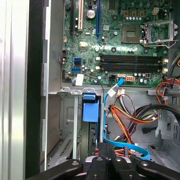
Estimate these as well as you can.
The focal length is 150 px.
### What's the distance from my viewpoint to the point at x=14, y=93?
15.0 inches

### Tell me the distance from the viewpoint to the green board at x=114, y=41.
13.5 inches

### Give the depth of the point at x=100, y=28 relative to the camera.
13.5 inches

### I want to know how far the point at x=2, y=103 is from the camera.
15.1 inches

